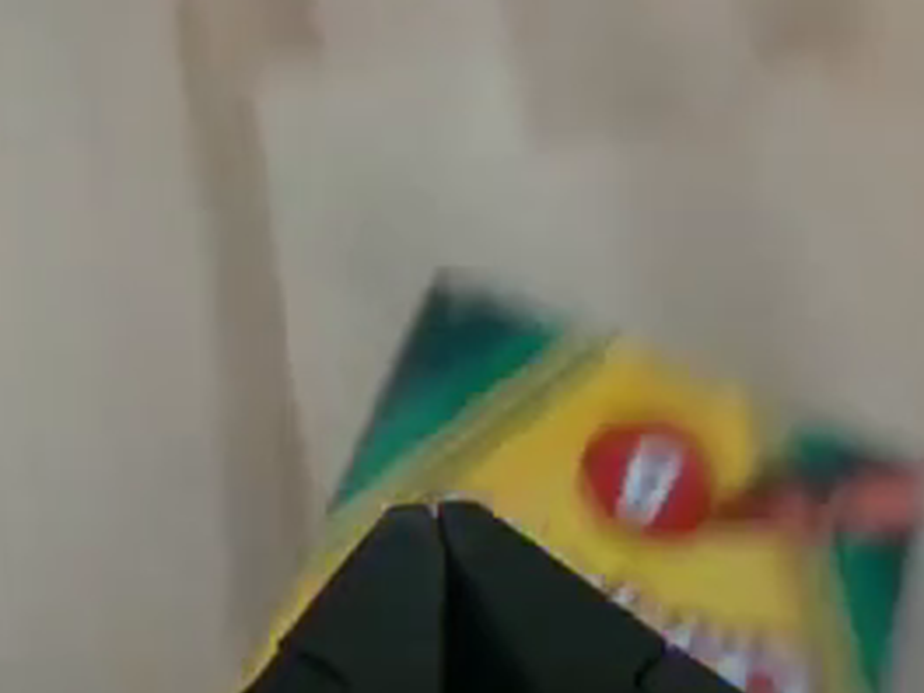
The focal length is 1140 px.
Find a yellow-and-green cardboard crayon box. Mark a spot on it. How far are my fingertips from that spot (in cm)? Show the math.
Where the fingertips would meet: at (439, 546), depth ≈ 11.0 cm
Yellow-and-green cardboard crayon box: at (726, 512), depth ≈ 15.3 cm
Forward = object depth - fingertip depth = 15.3 - 11.0 = 4.3 cm
Right of the fingertips ≈ 4.3 cm
Down from the fingertips ≈ 0.3 cm
Distance = √(forward² + right² + down²) = √(4.3² + 4.3² + 0.3²) = 6.1 cm
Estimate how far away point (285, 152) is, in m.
0.178
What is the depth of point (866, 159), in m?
0.180
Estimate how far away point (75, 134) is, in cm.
17.8
